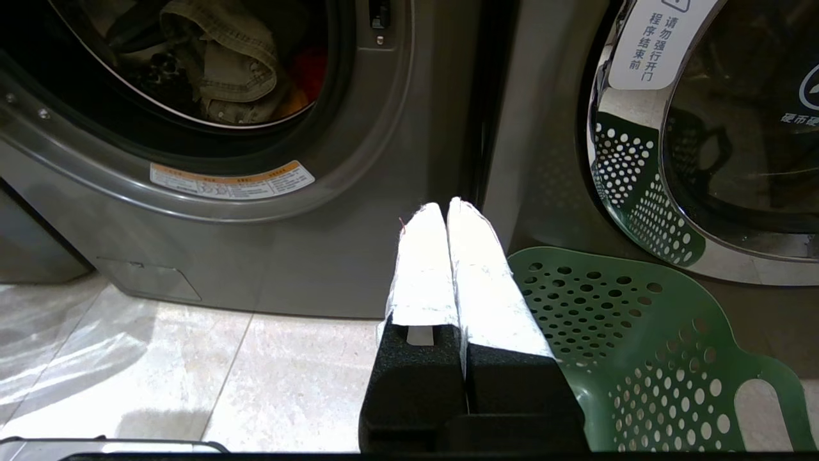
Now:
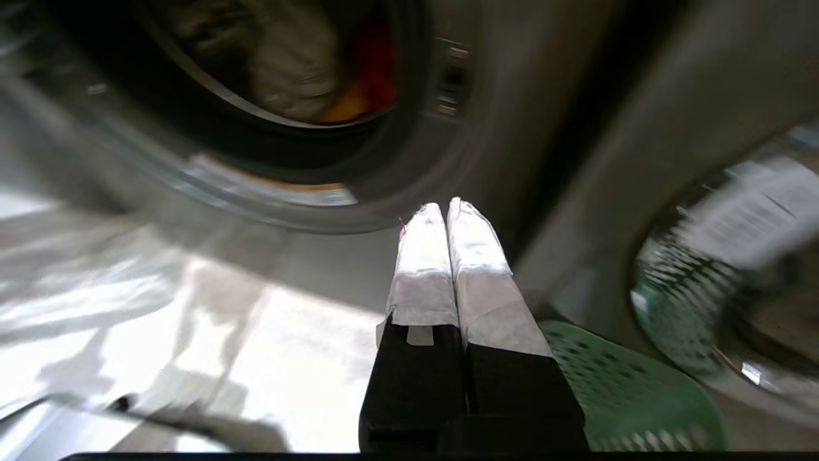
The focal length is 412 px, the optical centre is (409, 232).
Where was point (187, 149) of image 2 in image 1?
[141, 169]
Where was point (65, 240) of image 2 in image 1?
[17, 318]
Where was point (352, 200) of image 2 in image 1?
[309, 178]
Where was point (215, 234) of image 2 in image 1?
[181, 261]
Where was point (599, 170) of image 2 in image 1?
[524, 53]
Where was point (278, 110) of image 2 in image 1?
[232, 122]
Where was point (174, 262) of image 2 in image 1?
[143, 316]
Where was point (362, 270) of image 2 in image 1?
[336, 262]
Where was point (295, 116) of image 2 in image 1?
[249, 122]
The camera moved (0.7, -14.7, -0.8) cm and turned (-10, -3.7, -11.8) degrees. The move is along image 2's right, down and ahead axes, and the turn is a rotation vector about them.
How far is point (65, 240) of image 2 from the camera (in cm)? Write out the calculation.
Same point in image 1: (17, 318)
Lens distortion: small
Corrected for the turn = (17, 318) rotated by (10, 3.7, 11.8) degrees = (65, 169)
Disparity in y = 169 - 240 = -71 px
Pixels from centre = 169 - 232 = -63 px
Depth = (focal length × move down - pixels from centre × move ahead) / disparity = (412 × (-14.7) - (-63) × (-0.8)) / (-71) = (-6056.4 - 50.4) / (-71) = -6106.8 / (-71) = 86.0 cm
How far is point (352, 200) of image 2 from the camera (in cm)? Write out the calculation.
Same point in image 1: (309, 178)
Lens distortion: small
Corrected for the turn = (309, 178) rotated by (10, 3.7, 11.8) degrees = (354, 87)
Disparity in y = 87 - 200 = -113 px
Pixels from centre = 87 - 232 = -145 px
Depth = (focal length × move down - pixels from centre × move ahead) / disparity = (412 × (-14.7) - (-145) × (-0.8)) / (-113) = (-6056.4 - 116) / (-113) = -6172.4 / (-113) = 54.6 cm
